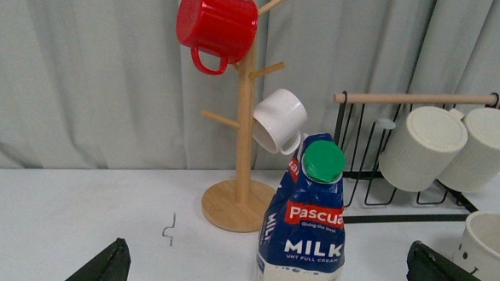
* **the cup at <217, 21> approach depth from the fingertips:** 0.302 m
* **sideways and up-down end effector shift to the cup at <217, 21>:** 0.023 m to the left and 0.029 m up
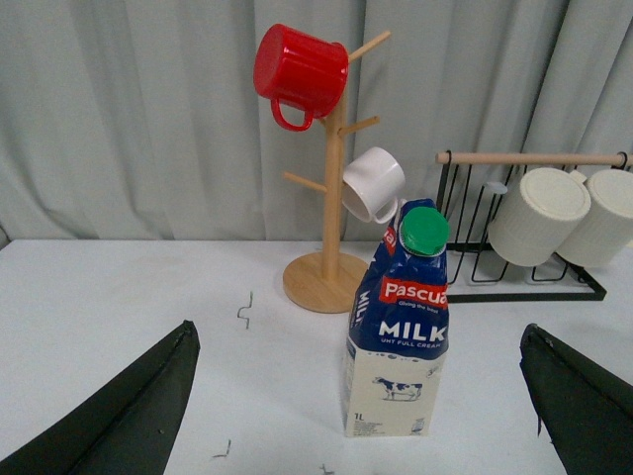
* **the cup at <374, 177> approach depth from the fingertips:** 0.362 m
